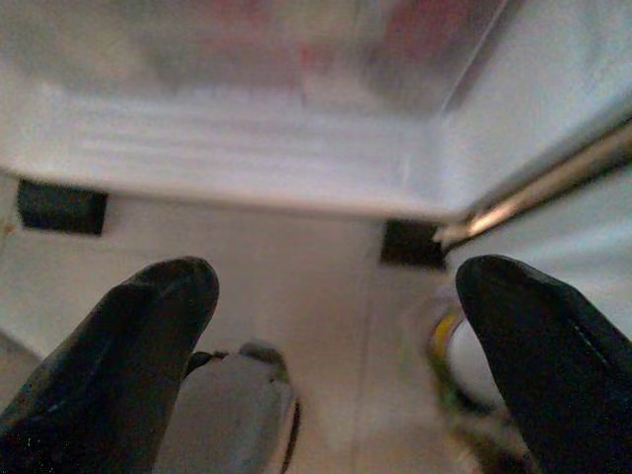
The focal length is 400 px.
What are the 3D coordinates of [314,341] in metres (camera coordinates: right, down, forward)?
(-0.004, 0.152, 0.550)

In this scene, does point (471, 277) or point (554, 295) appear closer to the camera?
point (554, 295)

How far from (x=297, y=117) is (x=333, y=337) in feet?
0.973

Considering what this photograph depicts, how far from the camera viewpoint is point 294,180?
0.480m

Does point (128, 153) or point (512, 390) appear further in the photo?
point (128, 153)

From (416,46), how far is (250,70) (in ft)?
0.568

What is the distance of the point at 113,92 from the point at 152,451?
1.751 feet

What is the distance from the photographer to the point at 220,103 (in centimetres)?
49.4

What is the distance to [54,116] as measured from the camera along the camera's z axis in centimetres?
52.2

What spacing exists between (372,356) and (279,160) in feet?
0.953

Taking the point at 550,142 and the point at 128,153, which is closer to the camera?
the point at 550,142

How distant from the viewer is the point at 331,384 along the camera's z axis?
1.779 ft

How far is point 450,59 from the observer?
35.4 centimetres

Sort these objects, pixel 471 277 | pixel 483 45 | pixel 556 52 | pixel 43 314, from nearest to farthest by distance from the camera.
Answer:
1. pixel 471 277
2. pixel 556 52
3. pixel 483 45
4. pixel 43 314

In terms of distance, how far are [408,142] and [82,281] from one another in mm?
499

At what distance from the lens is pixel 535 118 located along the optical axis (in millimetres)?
277

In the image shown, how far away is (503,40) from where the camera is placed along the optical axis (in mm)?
313

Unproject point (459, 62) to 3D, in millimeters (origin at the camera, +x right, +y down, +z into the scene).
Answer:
(128, -152, 357)

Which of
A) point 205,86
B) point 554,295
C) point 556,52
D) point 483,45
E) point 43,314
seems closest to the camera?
point 554,295

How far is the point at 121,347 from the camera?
0.063m

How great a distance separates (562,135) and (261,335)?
0.436 m

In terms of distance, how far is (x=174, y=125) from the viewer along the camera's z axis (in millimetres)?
504

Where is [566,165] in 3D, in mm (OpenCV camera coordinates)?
(155, -41, 247)
